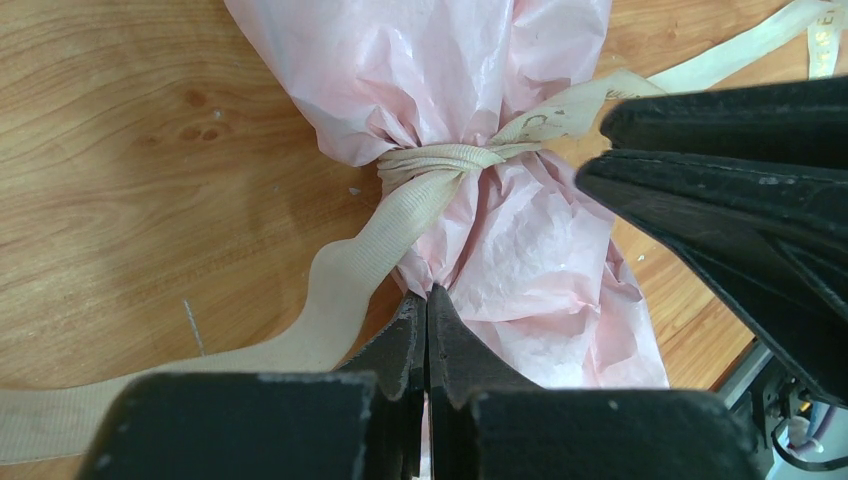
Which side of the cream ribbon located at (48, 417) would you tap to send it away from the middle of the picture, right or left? Right
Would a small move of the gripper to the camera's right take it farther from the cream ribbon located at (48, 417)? Yes
